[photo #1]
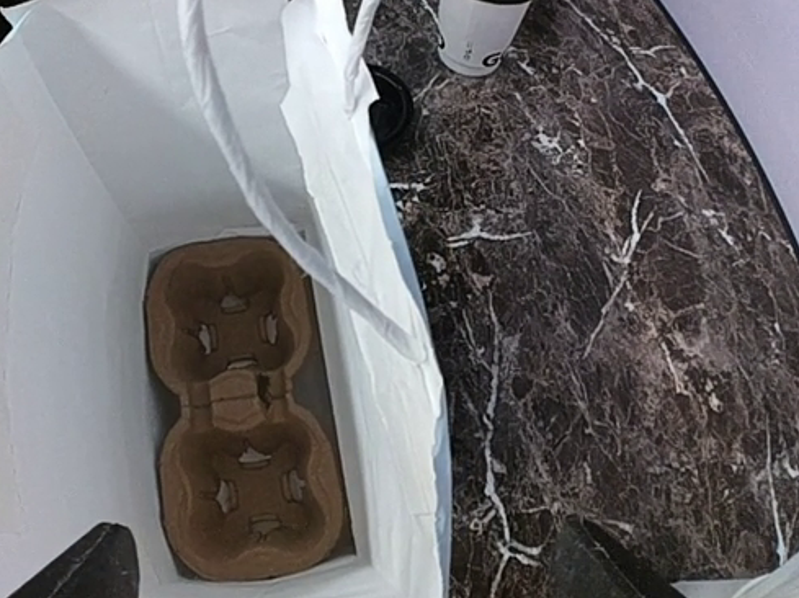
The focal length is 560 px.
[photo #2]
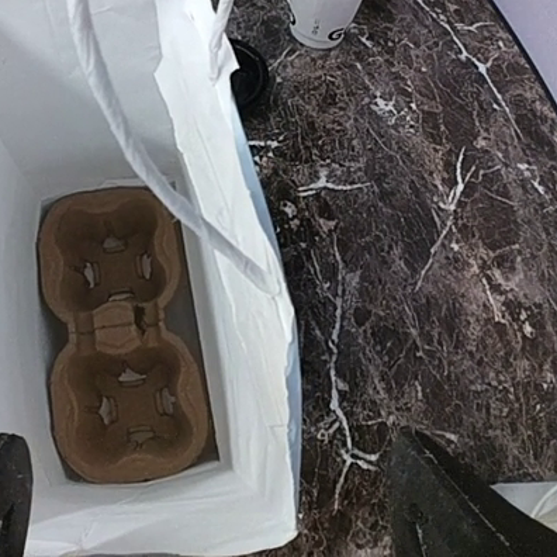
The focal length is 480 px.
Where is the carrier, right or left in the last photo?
Left
